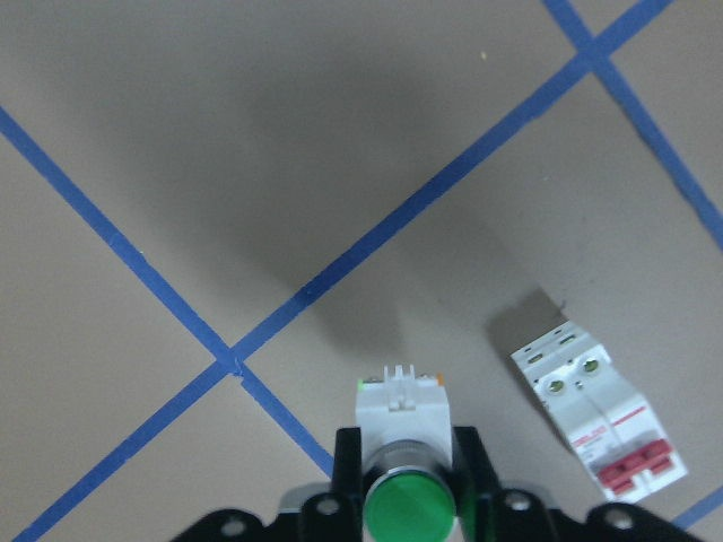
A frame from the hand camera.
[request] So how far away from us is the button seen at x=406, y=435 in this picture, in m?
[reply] 0.156 m
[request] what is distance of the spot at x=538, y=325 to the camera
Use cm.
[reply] 28.5 cm
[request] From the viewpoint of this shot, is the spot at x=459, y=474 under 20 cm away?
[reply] yes
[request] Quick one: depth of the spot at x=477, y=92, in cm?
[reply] 26.1 cm
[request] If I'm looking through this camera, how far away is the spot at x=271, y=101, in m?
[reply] 0.264 m
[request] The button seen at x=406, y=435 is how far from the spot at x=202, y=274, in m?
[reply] 0.169 m
